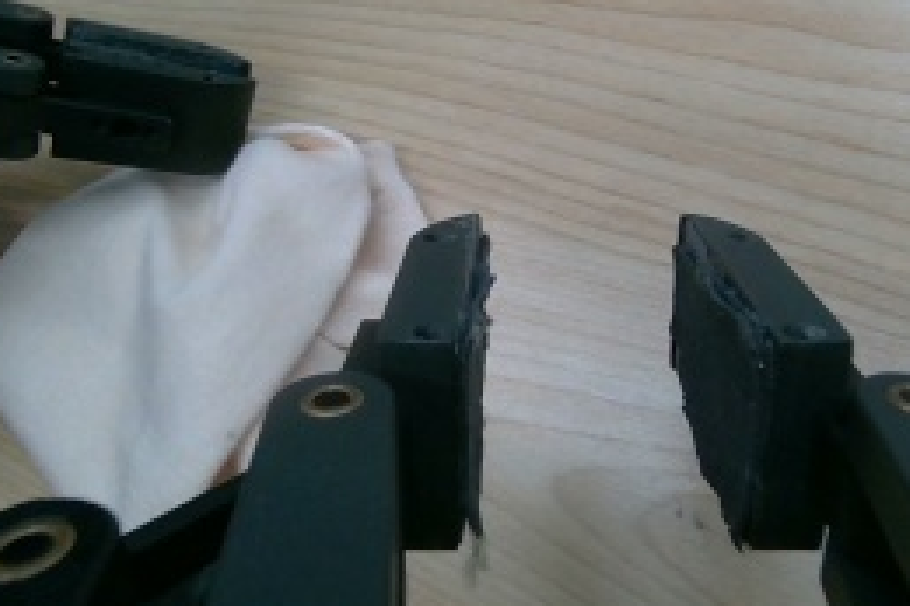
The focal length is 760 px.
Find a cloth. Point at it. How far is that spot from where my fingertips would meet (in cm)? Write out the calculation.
Where the fingertips would meet: pixel (580, 281), depth ≈ 11.2 cm
Cloth: pixel (183, 292), depth ≈ 15.6 cm
Forward = object depth - fingertip depth = 15.6 - 11.2 = 4.4 cm
Right of the fingertips ≈ -7.8 cm
Down from the fingertips ≈ 0.5 cm
Straight-line distance = √(forward² + right² + down²) = √(4.4² + (-7.8)² + 0.5²) = 9.0 cm
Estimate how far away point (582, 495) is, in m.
0.13
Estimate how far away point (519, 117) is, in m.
0.18
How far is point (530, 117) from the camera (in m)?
0.18
